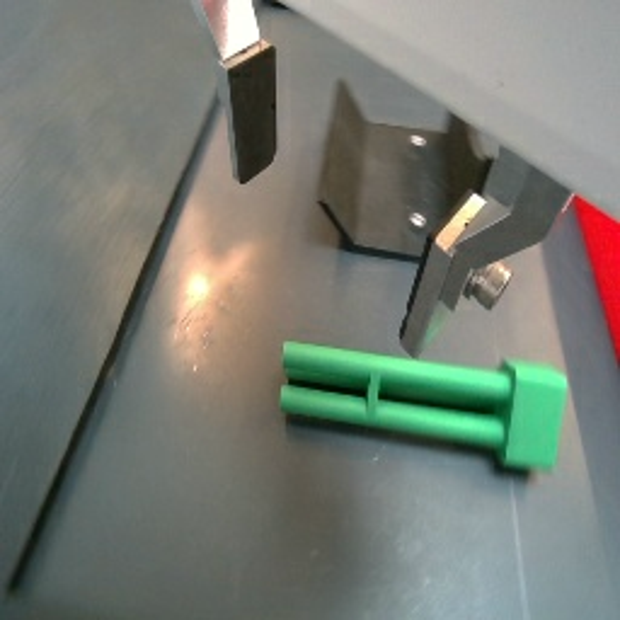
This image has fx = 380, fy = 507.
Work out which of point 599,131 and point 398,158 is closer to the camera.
point 599,131
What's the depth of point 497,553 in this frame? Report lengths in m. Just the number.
0.196
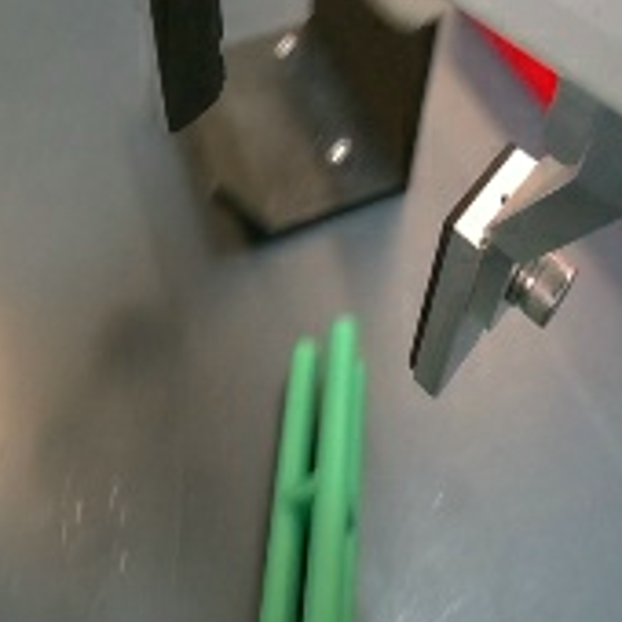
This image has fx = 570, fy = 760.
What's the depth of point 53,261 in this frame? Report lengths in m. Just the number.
0.269
